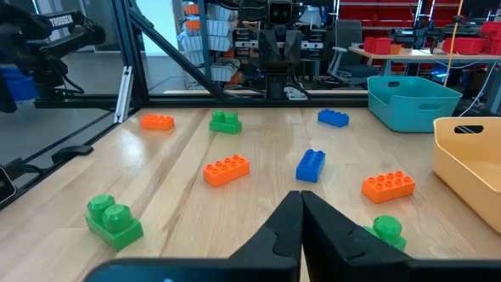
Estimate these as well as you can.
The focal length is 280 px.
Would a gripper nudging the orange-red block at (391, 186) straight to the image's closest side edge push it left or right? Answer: right
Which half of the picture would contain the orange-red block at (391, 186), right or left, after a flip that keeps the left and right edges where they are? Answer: right
